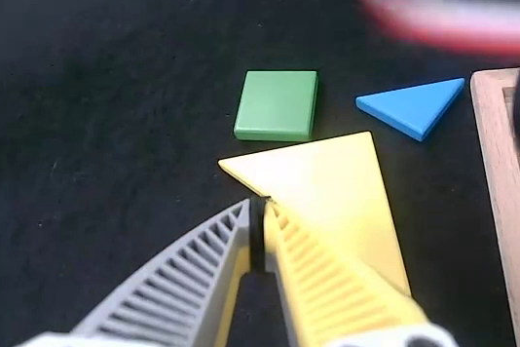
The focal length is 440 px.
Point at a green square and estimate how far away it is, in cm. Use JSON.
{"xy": [278, 102], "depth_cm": 19.7}
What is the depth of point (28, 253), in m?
0.198
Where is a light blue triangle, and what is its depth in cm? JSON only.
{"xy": [411, 108], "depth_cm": 18.5}
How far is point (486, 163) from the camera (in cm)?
17.1
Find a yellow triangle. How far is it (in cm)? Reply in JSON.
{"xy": [327, 180], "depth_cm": 17.6}
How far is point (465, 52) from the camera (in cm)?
20.0
